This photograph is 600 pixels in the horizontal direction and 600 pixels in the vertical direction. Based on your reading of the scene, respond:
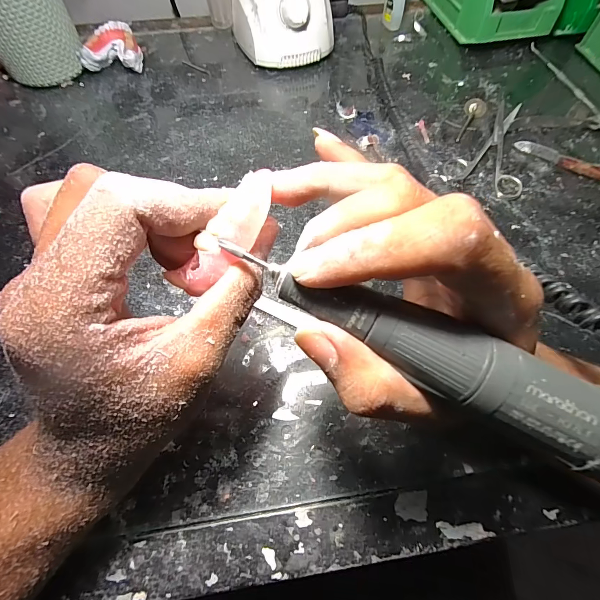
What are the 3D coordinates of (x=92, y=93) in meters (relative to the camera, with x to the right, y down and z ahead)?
(-0.235, -0.233, 0.378)

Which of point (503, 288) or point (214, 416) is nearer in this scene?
point (503, 288)

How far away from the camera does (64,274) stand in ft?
0.307

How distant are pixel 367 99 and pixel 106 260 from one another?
1.241 ft

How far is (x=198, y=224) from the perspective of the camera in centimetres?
12.0

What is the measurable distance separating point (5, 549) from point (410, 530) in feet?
0.638

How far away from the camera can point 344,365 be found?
10.9 centimetres

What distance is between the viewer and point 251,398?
0.225m

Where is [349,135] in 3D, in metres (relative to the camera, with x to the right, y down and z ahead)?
(0.052, -0.170, 0.347)

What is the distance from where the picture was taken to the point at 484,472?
0.686 feet

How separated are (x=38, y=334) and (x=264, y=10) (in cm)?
41.7

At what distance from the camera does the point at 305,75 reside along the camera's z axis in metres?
0.401

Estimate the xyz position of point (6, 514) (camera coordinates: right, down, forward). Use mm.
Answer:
(-116, 85, 133)

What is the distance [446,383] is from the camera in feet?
0.345

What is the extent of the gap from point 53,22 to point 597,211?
562mm

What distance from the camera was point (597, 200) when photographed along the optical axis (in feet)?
1.020

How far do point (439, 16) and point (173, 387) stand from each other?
23.13 inches

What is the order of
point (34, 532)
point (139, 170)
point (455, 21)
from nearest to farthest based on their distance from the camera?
1. point (34, 532)
2. point (139, 170)
3. point (455, 21)

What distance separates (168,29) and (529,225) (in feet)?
1.653

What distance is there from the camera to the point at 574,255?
28.1 cm

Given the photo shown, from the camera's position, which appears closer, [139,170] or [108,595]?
[108,595]

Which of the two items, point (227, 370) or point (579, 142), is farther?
point (579, 142)

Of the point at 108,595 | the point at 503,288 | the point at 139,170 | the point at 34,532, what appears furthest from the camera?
the point at 139,170
